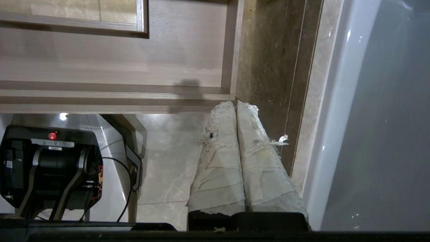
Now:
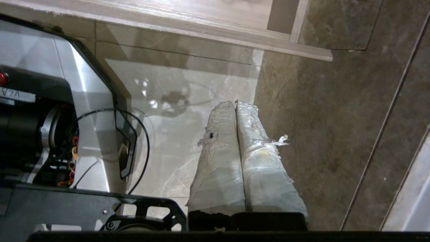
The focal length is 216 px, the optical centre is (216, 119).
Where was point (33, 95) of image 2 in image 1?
[73, 143]
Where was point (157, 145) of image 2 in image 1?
[157, 163]
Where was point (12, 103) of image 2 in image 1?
[60, 149]
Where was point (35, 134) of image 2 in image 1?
[73, 166]
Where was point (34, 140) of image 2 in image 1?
[73, 170]
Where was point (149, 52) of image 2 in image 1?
hidden
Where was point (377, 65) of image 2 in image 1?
[278, 113]
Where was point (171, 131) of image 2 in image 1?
[168, 152]
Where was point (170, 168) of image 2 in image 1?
[170, 179]
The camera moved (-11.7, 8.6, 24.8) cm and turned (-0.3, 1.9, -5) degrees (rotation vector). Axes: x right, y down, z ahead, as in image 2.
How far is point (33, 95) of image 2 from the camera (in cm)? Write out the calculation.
In image 1: (73, 143)
Lens distortion: small
With the camera's turn undone = (73, 143) rotated by (0.3, -1.9, 5) degrees = (61, 129)
Shift in y = 129 - 95 = 34 px
Pixels from centre = 129 - 119 = 10 px
Depth = (focal length * move down - pixels from centre * move ahead) / shift = (216 * 8.6 - 10 * 24.8) / 34 = (1857.6 - 248) / 34 = 1609.6 / 34 = 47.3 cm
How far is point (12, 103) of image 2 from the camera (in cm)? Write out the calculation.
In image 1: (60, 149)
Lens distortion: small
With the camera's turn undone = (60, 149) rotated by (0.3, -1.9, 5) degrees = (47, 134)
Shift in x = 47 - 12 = 35 px
Pixels from centre = 47 - 216 = -169 px
Depth = (focal length * move right - pixels from centre * move ahead) / shift = (216 * (-11.7) - (-169) * 24.8) / 35 = (-2527.2 - (-4191.2)) / 35 = 1664 / 35 = 47.5 cm
